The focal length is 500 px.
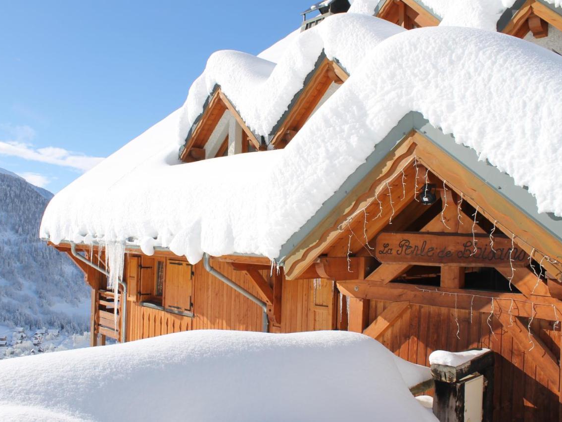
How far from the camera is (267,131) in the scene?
296 inches

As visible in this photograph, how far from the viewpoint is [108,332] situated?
11381mm

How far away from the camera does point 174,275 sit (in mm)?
9316

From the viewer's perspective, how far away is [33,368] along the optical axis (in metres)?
2.01

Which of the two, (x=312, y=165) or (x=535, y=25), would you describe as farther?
(x=535, y=25)

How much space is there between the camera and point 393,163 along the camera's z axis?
350 centimetres

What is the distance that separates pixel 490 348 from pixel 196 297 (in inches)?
221

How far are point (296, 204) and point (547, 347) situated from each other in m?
2.15

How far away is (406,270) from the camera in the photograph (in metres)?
5.14

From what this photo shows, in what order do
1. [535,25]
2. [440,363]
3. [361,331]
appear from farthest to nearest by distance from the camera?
1. [535,25]
2. [361,331]
3. [440,363]

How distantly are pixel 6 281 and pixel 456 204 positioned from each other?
111 ft

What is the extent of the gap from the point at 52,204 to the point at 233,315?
4840mm

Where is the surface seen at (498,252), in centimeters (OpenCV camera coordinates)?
(160, 30, 373)

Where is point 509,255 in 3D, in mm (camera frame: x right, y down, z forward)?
(1658, 322, 3689)

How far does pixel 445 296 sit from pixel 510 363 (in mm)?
696

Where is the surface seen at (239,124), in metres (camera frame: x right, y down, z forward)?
(-0.72, -1.49, 8.65)

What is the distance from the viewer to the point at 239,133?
28.8 feet

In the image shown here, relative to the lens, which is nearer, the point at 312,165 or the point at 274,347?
the point at 274,347

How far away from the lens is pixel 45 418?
166cm

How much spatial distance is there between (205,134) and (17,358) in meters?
7.18

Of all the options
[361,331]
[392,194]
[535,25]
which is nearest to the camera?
[392,194]

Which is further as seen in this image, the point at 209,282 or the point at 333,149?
the point at 209,282

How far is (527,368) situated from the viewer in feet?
12.9
